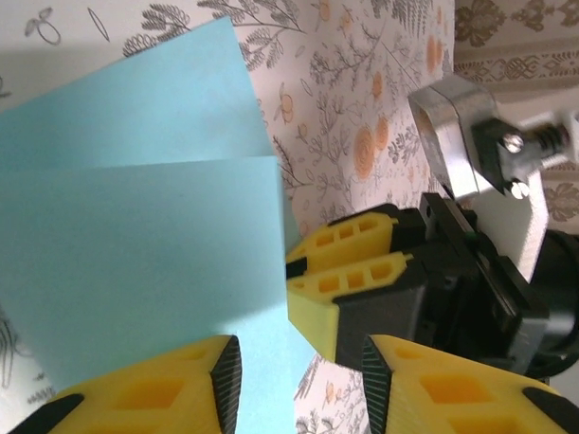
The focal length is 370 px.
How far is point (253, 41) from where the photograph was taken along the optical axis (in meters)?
0.159

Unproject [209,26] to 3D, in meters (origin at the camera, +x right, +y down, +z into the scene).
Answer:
(-0.030, -0.072, 0.138)

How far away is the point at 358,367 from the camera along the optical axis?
0.165 meters

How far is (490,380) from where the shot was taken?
0.066 metres

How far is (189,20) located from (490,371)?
0.451 feet

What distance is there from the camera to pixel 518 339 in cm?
13.0

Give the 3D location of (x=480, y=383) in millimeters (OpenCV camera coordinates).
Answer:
(35, 30, 66)

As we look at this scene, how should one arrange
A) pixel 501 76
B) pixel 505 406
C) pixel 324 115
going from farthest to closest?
pixel 501 76 > pixel 324 115 > pixel 505 406

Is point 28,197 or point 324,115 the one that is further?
point 324,115

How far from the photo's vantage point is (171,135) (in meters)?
0.129

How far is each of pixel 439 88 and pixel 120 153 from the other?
0.394ft

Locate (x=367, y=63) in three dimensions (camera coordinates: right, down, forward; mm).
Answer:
(56, -110, 264)

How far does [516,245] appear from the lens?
0.146 meters

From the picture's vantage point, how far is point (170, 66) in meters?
0.125

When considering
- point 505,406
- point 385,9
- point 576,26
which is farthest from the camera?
point 576,26

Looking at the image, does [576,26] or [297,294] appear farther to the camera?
[576,26]

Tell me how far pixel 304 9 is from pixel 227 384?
181 mm

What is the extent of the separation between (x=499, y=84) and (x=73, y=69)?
61.9 cm

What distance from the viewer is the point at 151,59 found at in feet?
0.390

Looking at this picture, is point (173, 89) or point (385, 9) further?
point (385, 9)

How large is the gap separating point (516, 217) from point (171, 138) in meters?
0.133

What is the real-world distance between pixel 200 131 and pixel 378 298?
3.71 inches

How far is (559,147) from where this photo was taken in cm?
11.5
